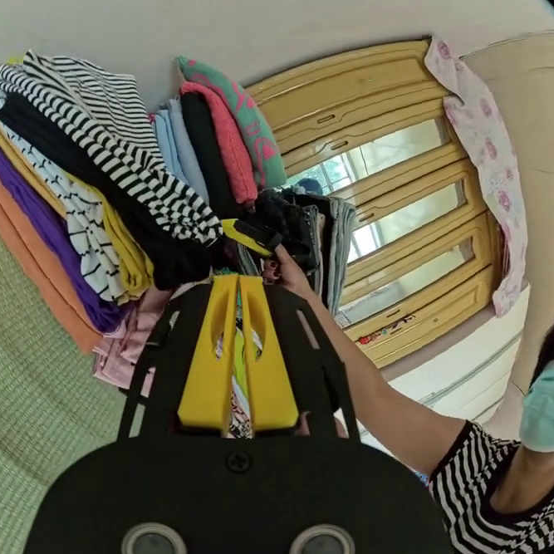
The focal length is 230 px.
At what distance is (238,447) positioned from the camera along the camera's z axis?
4.8 centimetres

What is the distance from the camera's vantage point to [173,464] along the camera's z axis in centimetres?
4.1

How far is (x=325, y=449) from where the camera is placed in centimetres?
5.0

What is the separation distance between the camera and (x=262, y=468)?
0.146 feet

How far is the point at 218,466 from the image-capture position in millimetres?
43

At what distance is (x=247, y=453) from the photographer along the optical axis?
4.7 centimetres

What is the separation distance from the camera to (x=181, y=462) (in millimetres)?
42

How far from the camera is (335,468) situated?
1.80 inches
